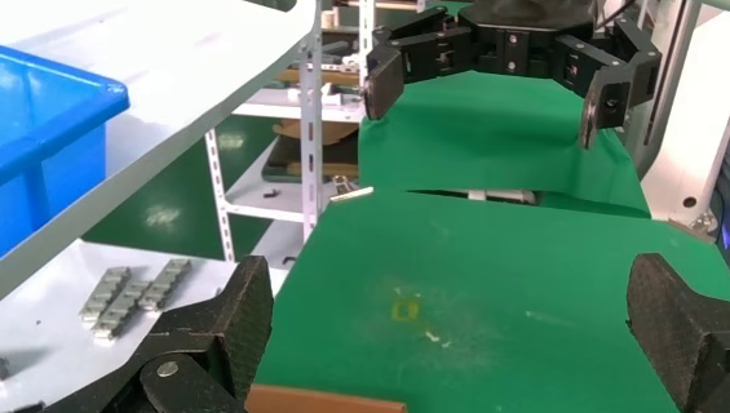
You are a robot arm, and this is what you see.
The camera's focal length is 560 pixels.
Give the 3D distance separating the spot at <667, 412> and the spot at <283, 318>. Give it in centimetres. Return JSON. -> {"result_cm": 43.6}
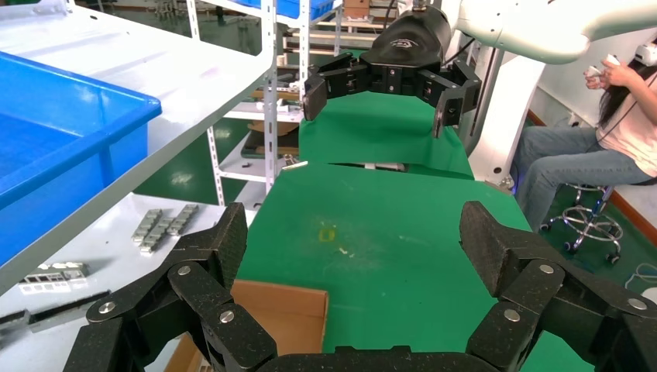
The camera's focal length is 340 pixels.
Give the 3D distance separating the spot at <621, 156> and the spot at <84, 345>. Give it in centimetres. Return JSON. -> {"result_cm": 198.5}
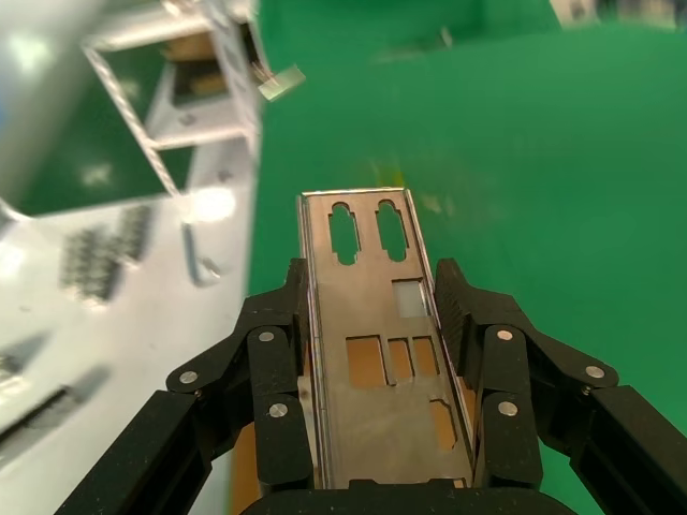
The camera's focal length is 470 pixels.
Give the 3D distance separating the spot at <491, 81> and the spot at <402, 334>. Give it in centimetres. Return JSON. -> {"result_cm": 57.6}
